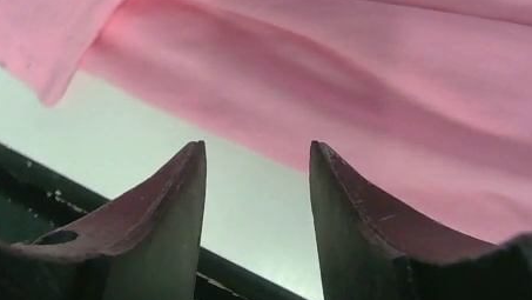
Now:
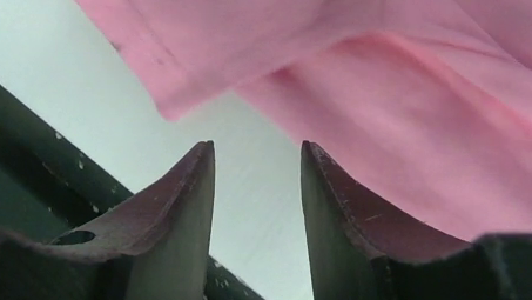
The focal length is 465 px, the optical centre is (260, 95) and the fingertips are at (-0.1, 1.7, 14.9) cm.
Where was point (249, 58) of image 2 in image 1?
[75, 41]
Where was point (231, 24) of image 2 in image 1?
[57, 20]
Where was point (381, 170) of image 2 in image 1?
[184, 94]
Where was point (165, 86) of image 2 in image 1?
[39, 82]
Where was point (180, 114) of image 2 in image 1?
[56, 101]
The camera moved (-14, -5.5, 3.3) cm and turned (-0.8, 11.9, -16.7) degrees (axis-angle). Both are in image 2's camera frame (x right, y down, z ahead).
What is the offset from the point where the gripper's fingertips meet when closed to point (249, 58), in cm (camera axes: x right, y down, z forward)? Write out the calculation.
Same point in image 1: (75, 41)
Lens distortion: small
With the camera's turn undone = (75, 41) rotated by (0.8, -11.9, 16.7) degrees = (-20, -44)
Parallax in x = -20 - 249 = -269 px
Pixels from centre = -20 - 260 = -280 px
Depth = (focal length · move right - pixels from centre · move ahead) / parallax = (465 · (-14) - (-280) · 3.3) / (-269) = (-6510 - (-924)) / (-269) = -5586 / (-269) = 20.8 cm
Right of the camera = (x - centre x) · depth / focal length = (249 - 260) · 20.8 / 465 = -0.5 cm
Down from the camera = (y - centre y) · depth / focal length = (58 - 95) · 20.8 / 465 = -1.7 cm
From the fingertips = (right, down, depth) - fingertips = (-0.5, -1.7, 20.8) - (-0.1, 1.7, 14.9) = (-0.4, -3.4, 5.9) cm
Between the fingers? no
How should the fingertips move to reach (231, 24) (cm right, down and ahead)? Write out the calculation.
Same point in image 1: (57, 20)
Lens distortion: small
With the camera's turn undone = (57, 20) rotated by (0.8, -11.9, 16.7) degrees = (-34, -73)
Parallax in x = -34 - 231 = -265 px
Pixels from centre = -34 - 260 = -294 px
Depth = (focal length · move right - pixels from centre · move ahead) / parallax = (465 · (-14) - (-294) · 3.3) / (-265) = (-6510 - (-970.2)) / (-265) = -5539.8 / (-265) = 20.9 cm
Right of the camera = (x - centre x) · depth / focal length = (231 - 260) · 20.9 / 465 = -1.3 cm
Down from the camera = (y - centre y) · depth / focal length = (24 - 95) · 20.9 / 465 = -3.2 cm
From the fingertips = (right, down, depth) - fingertips = (-1.3, -3.2, 20.9) - (-0.1, 1.7, 14.9) = (-1.2, -4.9, 6.0) cm
Between the fingers? no
